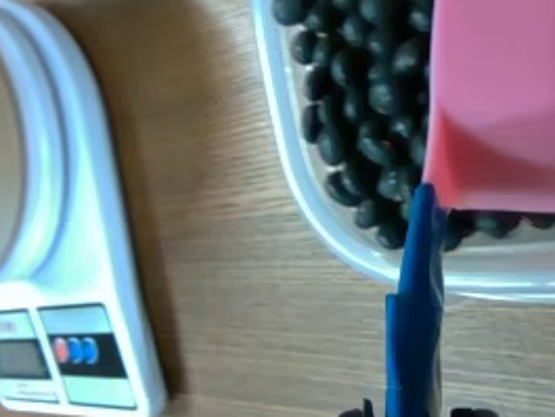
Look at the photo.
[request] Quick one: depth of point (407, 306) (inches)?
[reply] 3.5 in
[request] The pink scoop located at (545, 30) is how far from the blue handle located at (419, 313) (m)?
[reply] 0.064 m
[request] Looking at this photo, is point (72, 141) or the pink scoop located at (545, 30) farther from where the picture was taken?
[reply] point (72, 141)
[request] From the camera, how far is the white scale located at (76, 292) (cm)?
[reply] 35.6 cm
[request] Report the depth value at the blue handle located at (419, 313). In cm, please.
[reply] 8.8 cm
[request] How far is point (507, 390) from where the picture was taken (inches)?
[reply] 8.7 in
